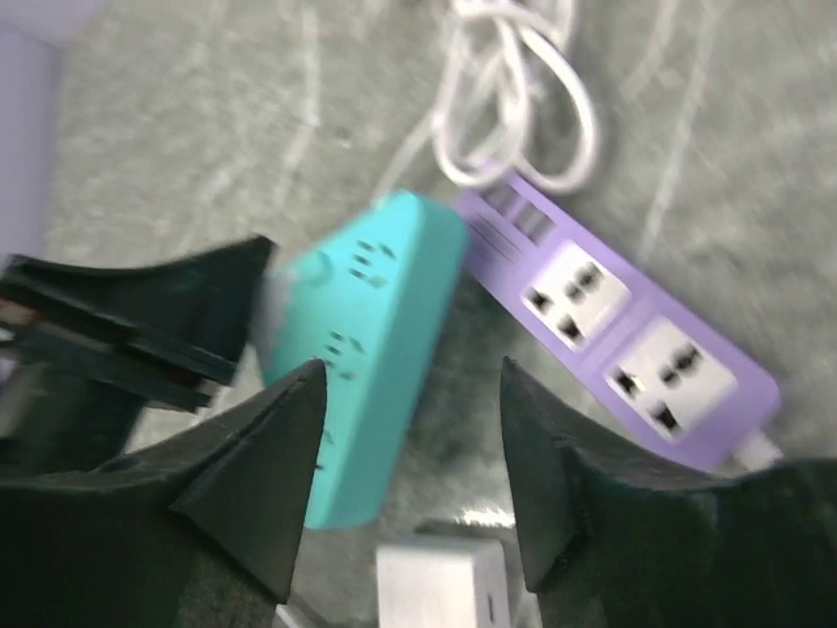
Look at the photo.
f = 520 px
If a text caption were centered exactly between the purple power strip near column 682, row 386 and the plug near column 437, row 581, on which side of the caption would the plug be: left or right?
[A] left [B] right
A
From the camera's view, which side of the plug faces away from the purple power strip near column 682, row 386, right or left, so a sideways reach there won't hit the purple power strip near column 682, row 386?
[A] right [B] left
B
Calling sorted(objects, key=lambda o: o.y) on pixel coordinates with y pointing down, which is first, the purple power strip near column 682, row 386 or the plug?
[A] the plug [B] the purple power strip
B
